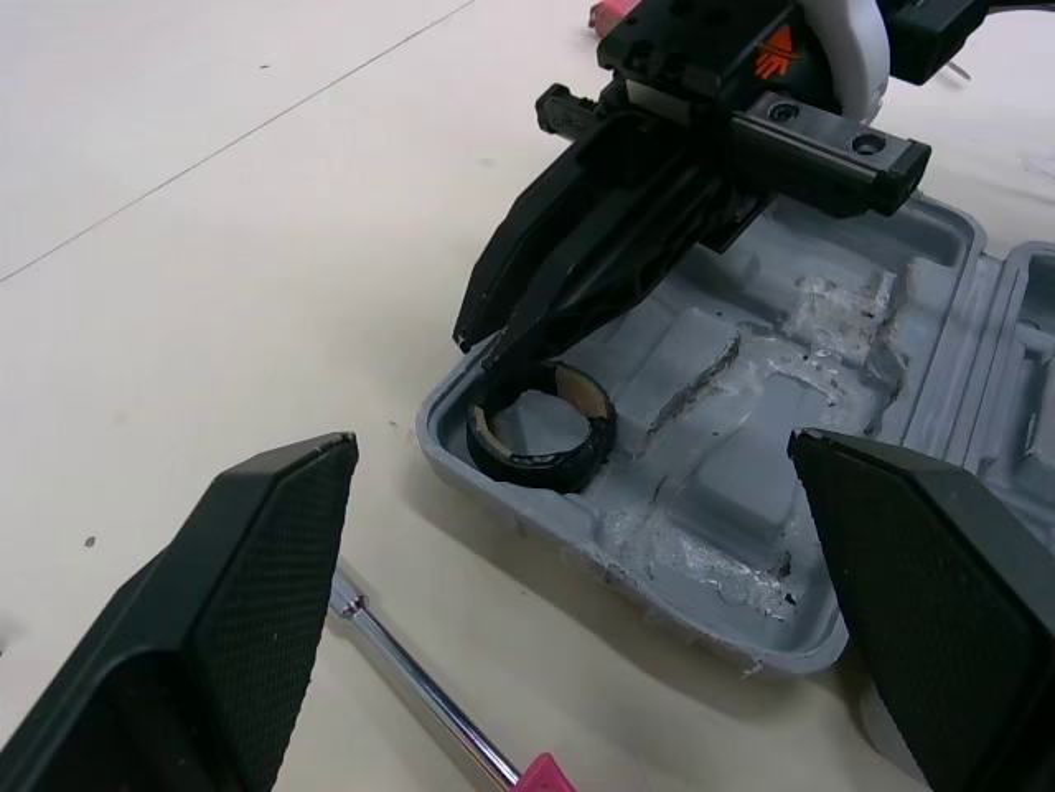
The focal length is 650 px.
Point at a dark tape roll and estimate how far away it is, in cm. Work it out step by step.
Pixel: (566, 471)
Edge pixels: (468, 411), (614, 437)
Span in pixels = sqrt((614 - 468)^2 + (437 - 411)^2) = 148 px
Physical span: about 4.1 cm
Depth = focal length * physical span / span in pixels = 650 * 4.1 / 148 = 18.0 cm
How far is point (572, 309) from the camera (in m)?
0.153
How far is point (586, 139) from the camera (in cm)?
15.9
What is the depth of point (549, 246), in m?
0.165
